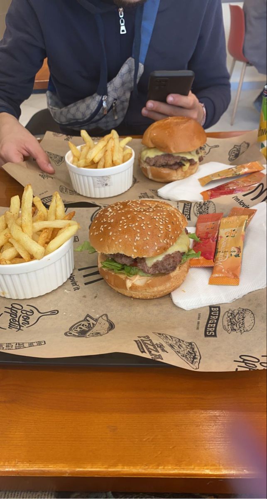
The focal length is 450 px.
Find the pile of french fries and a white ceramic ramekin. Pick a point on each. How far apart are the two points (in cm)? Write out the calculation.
Pile of french fries: pixel (101, 151), depth ~ 65.6 cm
White ceramic ramekin: pixel (101, 178), depth ~ 67.2 cm
Offset in the image plane ~ 3.6 cm
Depth offset = 67.2 - 65.6 = 1.6 cm
Distance = sqrt(offset in the image plane**2 + depth offset**2) = sqrt(3.6**2 + 1.6**2) = 3.9 cm
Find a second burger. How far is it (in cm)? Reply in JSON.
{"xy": [142, 247], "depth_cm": 48.9}
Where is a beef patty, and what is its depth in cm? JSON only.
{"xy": [156, 267], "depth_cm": 49.7}
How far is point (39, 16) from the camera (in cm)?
69.3
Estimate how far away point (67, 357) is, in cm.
43.6
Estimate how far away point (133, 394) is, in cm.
42.1
